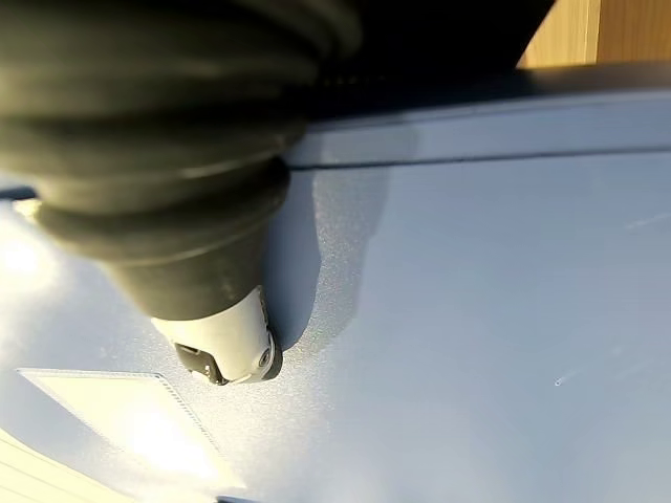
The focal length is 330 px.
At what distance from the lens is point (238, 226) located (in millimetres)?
77

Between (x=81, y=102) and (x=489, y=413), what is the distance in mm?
147

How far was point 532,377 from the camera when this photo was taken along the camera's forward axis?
4.17 inches

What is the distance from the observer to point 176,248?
0.07 meters

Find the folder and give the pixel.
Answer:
[471,313]

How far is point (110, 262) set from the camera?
0.08m

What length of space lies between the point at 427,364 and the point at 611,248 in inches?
2.36

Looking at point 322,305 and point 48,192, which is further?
point 322,305

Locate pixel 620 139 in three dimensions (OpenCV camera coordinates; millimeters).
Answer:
(58, -24, 63)

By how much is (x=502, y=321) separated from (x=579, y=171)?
0.04m

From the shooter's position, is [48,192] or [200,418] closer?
[48,192]

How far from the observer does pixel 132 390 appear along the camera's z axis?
19.9cm

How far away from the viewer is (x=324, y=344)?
0.389ft

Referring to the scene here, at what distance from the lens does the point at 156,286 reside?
0.280 ft

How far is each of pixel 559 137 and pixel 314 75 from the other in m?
0.05

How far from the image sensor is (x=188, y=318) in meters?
0.09

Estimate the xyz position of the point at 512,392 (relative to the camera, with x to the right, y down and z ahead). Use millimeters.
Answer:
(66, 43, 112)

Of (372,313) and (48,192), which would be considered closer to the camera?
(48,192)
